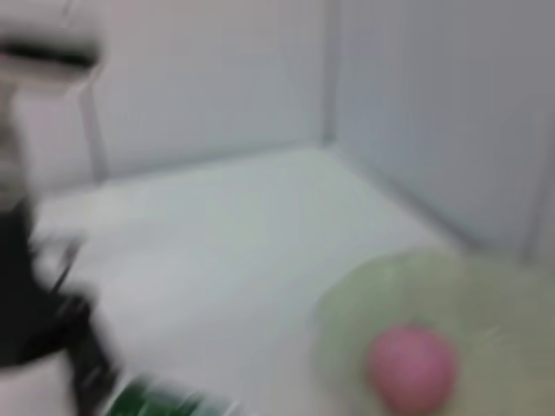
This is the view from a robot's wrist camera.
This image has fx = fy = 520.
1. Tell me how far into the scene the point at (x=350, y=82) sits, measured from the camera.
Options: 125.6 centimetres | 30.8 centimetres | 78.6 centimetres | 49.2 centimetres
78.6 centimetres
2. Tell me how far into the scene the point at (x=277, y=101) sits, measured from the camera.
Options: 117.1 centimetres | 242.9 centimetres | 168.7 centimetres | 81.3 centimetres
81.3 centimetres
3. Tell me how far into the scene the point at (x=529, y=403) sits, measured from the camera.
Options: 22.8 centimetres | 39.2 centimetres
39.2 centimetres
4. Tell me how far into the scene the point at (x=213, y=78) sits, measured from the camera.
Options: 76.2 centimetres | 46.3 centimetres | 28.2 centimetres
76.2 centimetres
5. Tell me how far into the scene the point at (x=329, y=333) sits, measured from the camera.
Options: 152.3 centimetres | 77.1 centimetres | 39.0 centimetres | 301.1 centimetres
39.0 centimetres
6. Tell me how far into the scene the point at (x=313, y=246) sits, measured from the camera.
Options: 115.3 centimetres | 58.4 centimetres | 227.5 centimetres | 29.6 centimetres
58.4 centimetres
